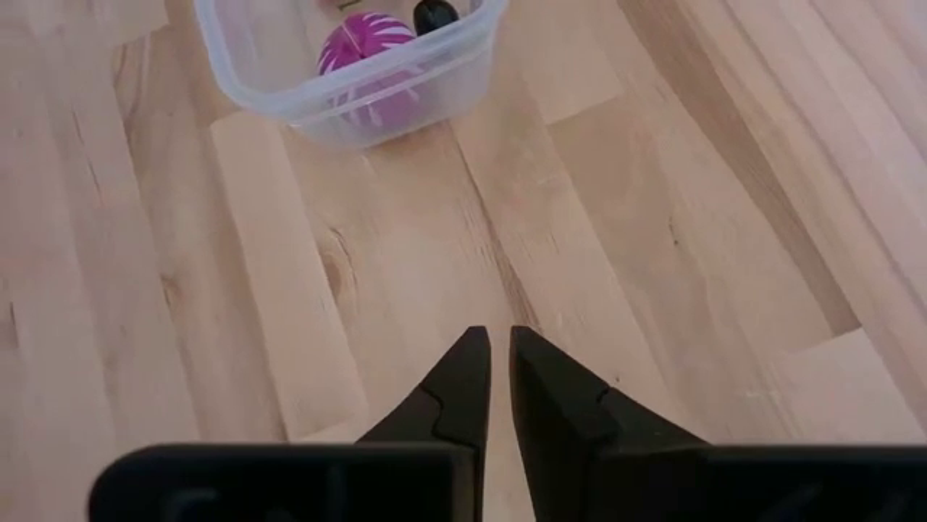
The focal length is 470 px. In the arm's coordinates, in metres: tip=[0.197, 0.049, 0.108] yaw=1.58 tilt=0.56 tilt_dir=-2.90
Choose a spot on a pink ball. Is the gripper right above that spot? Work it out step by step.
Pink ball: at (371, 34)
Going straight down, the gripper lands at: (519, 349)
Gap right in the image ≈ -0.067 m
Gap up in the image ≈ 0.147 m
Image right, in the arm's axes = (cos(yaw), sin(yaw)) = (cos(1.58), sin(1.58)) = (-0.009, 1.000)
Image up, in the arm's axes = (-sin(yaw), cos(yaw)) = (-1.000, -0.009)
Move = gap right × image right + gap up × image up = -0.067 × (-0.009, 1.000) + 0.147 × (-1.000, -0.009) = (-0.146, -0.068) m
New position = tip + move = (0.197, 0.049) + (-0.146, -0.068) = (0.051, -0.019) m
Length of the move = √((-0.146)² + (-0.068)²) = 0.161 m
Lined up (within 0.02 m)? 0.161 ≥ 0.02, so no
